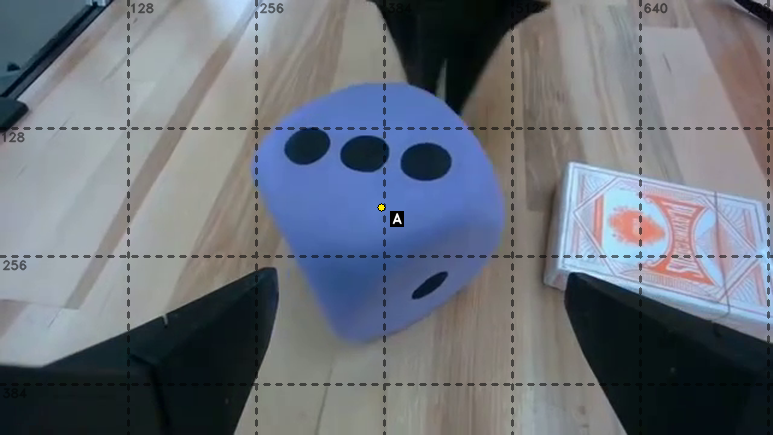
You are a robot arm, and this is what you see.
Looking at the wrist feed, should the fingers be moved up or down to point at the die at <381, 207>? up
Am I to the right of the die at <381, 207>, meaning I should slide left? yes
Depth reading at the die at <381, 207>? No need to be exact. 12cm
